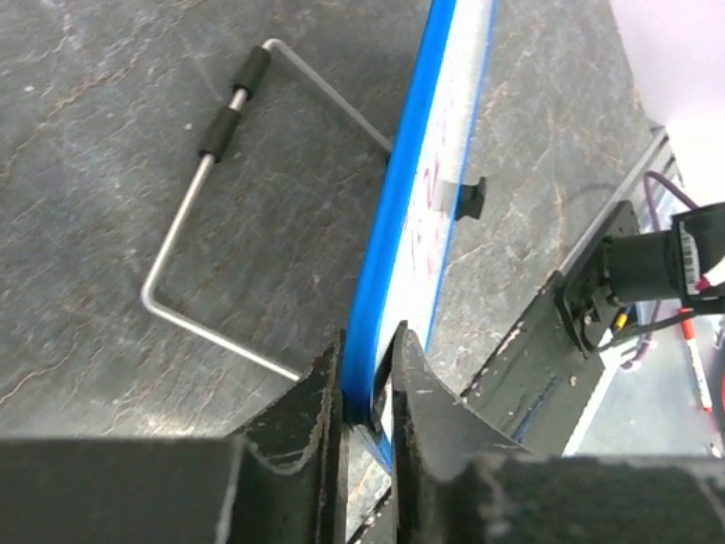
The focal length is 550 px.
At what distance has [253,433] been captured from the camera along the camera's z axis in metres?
0.083

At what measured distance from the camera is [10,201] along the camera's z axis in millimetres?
199

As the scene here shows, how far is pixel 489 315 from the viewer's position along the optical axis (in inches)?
15.39

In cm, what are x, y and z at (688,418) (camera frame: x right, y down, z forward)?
(39.0, 17.5, 63.6)

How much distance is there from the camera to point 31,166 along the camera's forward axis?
0.671 feet

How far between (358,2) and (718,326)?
2.284 ft

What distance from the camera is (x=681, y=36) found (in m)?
0.626

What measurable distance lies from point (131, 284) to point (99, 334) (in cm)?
2.3

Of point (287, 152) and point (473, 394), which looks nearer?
point (287, 152)

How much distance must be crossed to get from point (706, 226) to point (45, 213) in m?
0.441

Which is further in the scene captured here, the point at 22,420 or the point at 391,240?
the point at 22,420

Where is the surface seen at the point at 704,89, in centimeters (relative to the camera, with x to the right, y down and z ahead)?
(41.6, -22.2, 64.7)

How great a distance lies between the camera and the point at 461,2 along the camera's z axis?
0.137 m

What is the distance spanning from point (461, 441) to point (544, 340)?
382 millimetres

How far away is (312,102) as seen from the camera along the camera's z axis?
11.85 inches

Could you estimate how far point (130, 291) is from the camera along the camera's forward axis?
224mm

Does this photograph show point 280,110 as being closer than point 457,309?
Yes

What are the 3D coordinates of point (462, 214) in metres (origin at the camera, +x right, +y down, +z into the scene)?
(0.066, -0.037, 0.356)

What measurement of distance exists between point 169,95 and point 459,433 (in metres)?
0.217

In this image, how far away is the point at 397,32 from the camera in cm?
35.7

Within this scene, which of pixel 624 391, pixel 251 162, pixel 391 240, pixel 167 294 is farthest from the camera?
pixel 624 391

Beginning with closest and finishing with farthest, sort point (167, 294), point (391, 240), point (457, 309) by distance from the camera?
point (391, 240) → point (167, 294) → point (457, 309)

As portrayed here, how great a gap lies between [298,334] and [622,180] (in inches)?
18.42
